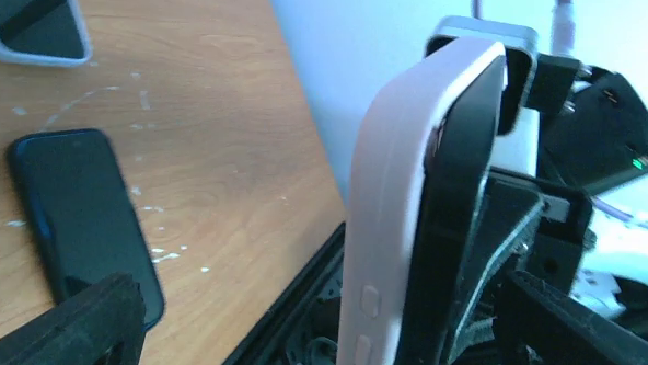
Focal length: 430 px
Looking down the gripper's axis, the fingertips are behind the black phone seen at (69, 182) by 170 mm.
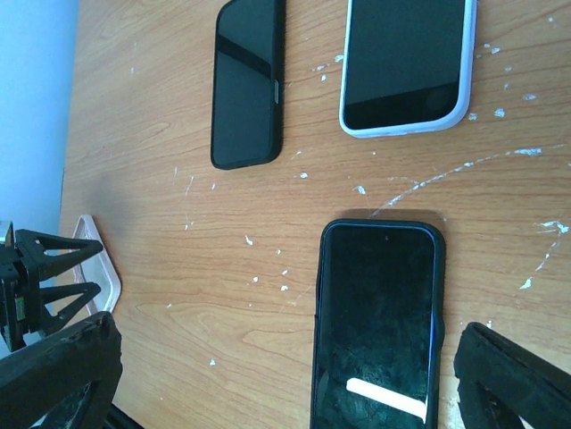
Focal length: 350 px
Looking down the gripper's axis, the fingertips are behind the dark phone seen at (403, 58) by 149 mm.
